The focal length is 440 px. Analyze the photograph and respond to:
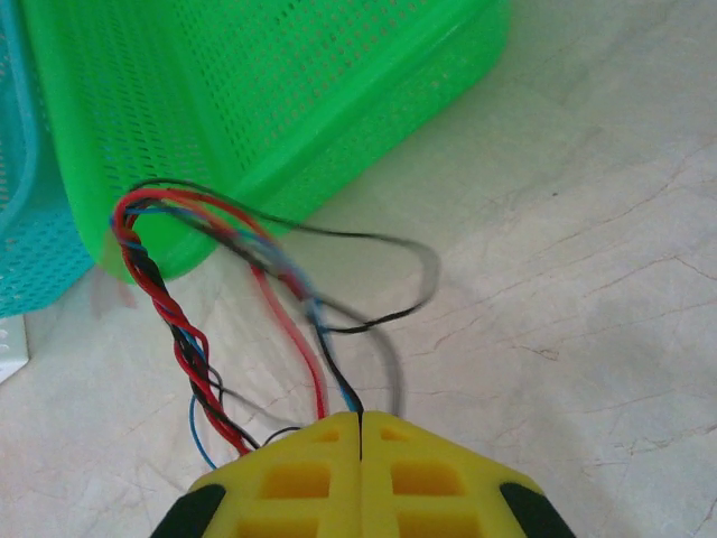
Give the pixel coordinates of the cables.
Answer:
(168, 305)

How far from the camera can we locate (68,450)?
15.19 inches

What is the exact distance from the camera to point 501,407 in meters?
0.209

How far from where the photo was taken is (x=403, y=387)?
235 millimetres

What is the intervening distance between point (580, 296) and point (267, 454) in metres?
0.171

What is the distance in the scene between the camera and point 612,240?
0.193 metres

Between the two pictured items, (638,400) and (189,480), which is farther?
(189,480)

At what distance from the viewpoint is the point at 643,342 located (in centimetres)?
18.3

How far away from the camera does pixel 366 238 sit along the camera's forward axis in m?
0.255

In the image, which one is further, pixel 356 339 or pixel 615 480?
pixel 356 339

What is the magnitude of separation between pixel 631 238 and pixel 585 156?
43 millimetres

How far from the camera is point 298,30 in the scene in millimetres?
291

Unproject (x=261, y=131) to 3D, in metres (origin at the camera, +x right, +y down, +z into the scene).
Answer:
(-0.062, -0.094, 0.298)

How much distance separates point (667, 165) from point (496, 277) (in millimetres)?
85

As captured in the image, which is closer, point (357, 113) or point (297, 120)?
point (357, 113)

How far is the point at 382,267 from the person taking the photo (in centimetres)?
24.8

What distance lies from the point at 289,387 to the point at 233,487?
0.698ft

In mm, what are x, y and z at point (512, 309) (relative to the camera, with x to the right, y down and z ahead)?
(76, 19, 211)
